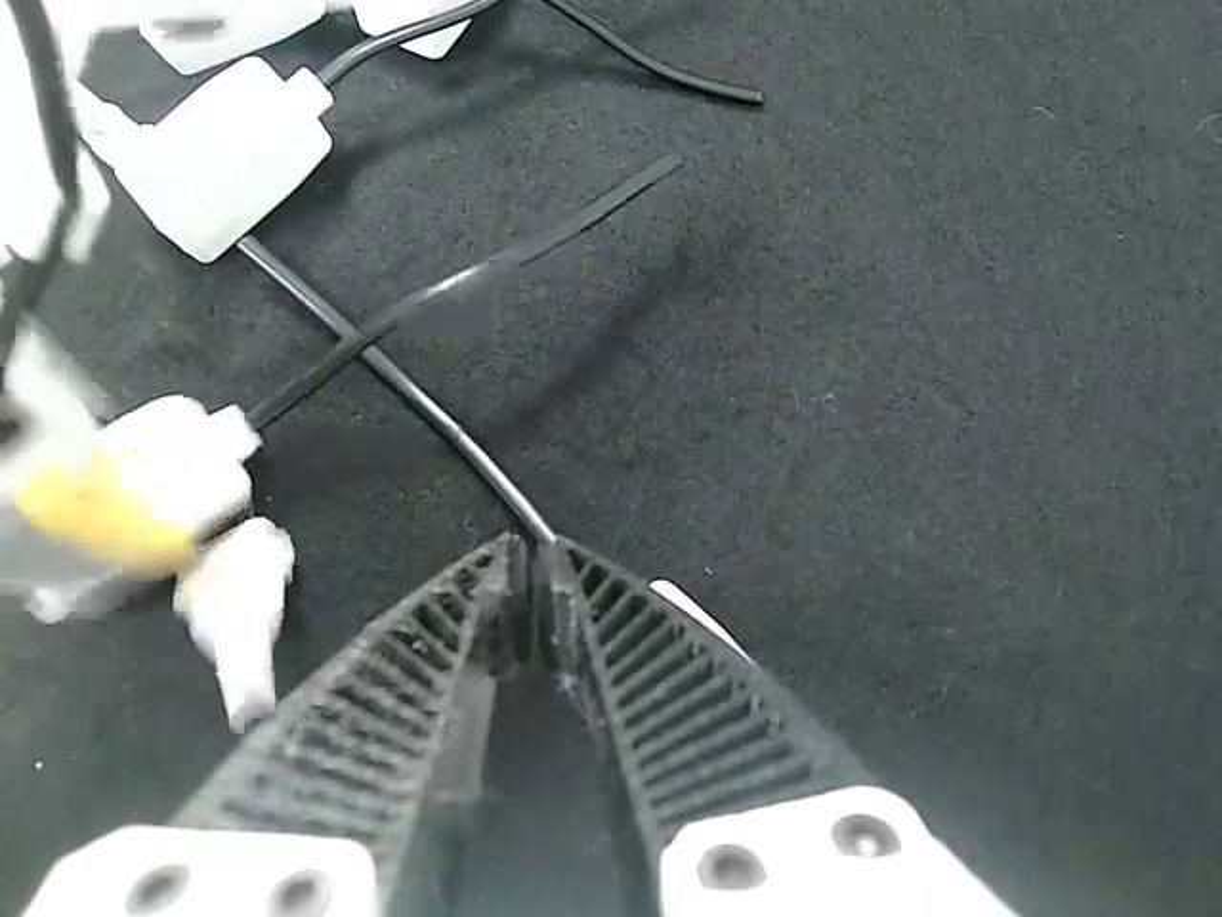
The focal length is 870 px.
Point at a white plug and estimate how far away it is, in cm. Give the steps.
Location: (210, 170)
Opposite edges: (127, 189), (272, 68)
Apparent size = sqrt((272 - 127)^2 + (189 - 68)^2) = 189 px
True size: about 4.9 cm
Distance = focal length * true size / apparent size = 870 * 4.9 / 189 = 22.6 cm
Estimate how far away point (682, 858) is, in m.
0.074
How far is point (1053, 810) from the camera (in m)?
0.189
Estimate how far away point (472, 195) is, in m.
0.240
